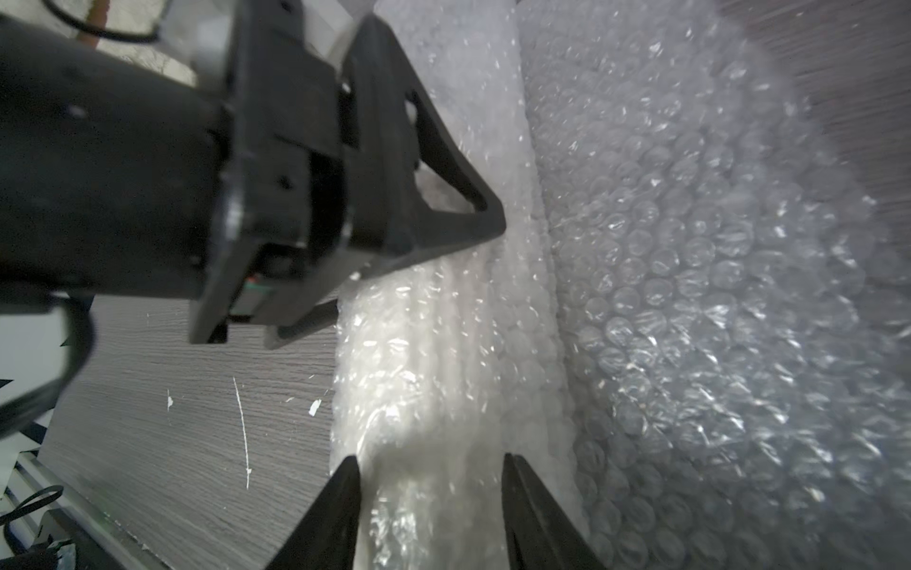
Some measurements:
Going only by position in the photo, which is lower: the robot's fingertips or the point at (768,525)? In the photo, the point at (768,525) appears lower than the robot's fingertips.
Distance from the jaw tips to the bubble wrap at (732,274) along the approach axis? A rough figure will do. Looks like 4 cm.
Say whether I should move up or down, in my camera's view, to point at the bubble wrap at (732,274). Shift up.
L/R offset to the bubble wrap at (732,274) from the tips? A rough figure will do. I'd say 10 cm right.
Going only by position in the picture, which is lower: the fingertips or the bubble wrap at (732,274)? The fingertips are lower in the picture.
